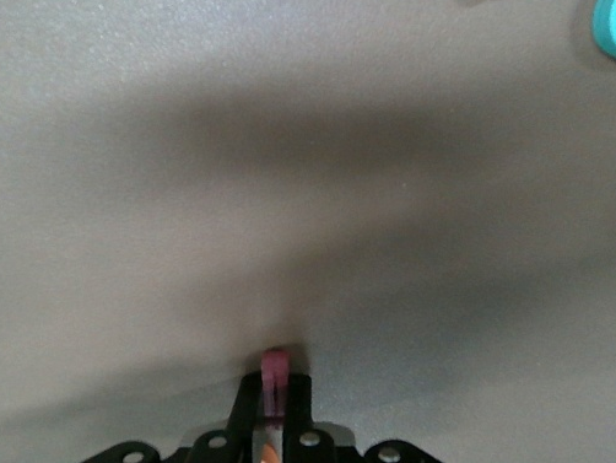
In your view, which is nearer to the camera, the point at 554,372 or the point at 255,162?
the point at 255,162

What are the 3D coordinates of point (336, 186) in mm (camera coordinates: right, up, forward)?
(8, 13, 134)

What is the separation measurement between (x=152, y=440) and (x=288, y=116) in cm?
11.6

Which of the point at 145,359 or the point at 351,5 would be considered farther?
the point at 145,359

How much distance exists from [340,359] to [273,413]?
0.027m

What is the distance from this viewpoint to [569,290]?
0.499 ft

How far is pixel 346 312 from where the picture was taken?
0.486 ft

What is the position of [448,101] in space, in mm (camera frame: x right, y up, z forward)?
(38, 35, 128)

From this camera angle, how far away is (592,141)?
0.445 feet

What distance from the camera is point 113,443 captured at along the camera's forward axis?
0.158 meters

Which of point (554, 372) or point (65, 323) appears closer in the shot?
point (65, 323)

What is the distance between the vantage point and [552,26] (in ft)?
0.406

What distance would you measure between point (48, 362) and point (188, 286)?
51 mm

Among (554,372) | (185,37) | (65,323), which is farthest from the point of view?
(554,372)

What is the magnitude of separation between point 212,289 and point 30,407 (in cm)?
7.2

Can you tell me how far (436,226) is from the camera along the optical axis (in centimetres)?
14.1

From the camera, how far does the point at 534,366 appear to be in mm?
162

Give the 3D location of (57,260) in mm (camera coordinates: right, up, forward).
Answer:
(-72, -8, 134)

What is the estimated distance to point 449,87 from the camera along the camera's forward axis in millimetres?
127

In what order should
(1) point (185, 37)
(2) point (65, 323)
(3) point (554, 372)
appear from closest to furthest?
1. (1) point (185, 37)
2. (2) point (65, 323)
3. (3) point (554, 372)

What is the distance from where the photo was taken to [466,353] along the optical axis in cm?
15.7

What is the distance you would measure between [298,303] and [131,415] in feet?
0.221

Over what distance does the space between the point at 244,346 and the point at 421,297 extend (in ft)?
0.188
